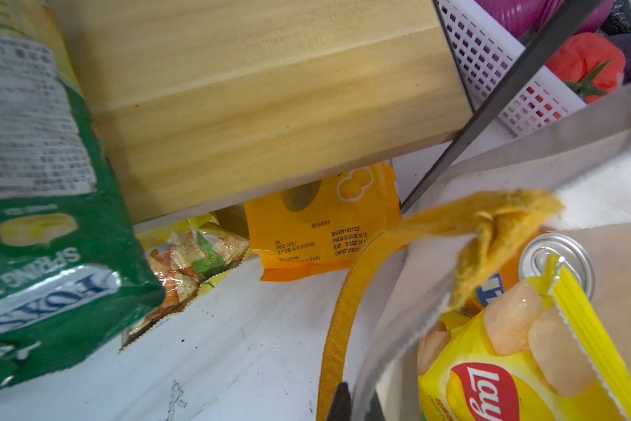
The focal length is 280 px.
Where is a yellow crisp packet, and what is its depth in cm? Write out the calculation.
Position in the image: (310, 224)
Edge pixels: (251, 249), (398, 204)
Apparent size = sqrt((398 - 251)**2 + (249 - 204)**2) = 154 px
Physical size ~ 12.2 cm
Depth = focal length * physical size / apparent size = 280 * 12.2 / 154 = 22.2 cm
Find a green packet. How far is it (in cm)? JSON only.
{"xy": [60, 280], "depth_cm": 9.4}
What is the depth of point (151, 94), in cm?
12.8
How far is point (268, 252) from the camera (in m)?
0.225
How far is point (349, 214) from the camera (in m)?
0.237
